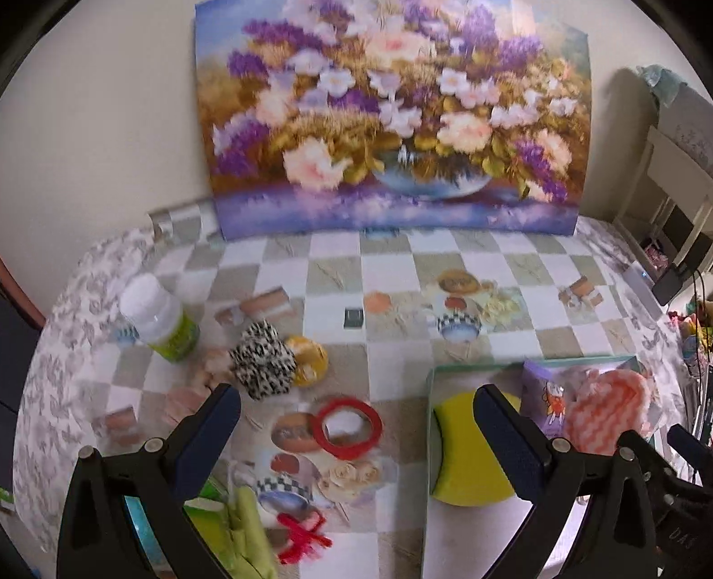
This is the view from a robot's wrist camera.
Operator: camera to the spot at pixel (x=174, y=213) distance pls
Roughly is fine. Spell it out.
Robot: Forty centimetres.
Operator: Which has the lower depth value, the spot at pixel (x=484, y=202) or the spot at pixel (x=314, y=82)?
Robot: The spot at pixel (x=314, y=82).
Operator: Tell me if the spot at pixel (x=212, y=360) is beyond 50 centimetres from the camera. (Y/N)
Robot: N.
